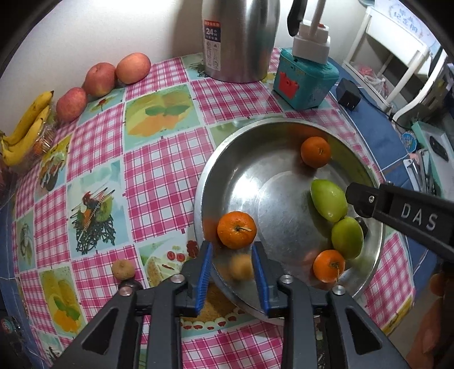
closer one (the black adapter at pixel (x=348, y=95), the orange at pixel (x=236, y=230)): orange
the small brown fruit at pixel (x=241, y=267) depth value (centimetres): 16.3
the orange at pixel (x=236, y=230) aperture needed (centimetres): 3.6
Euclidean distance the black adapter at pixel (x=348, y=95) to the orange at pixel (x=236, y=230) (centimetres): 32.7
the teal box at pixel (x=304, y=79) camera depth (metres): 0.181
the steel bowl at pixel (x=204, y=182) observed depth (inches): 6.4
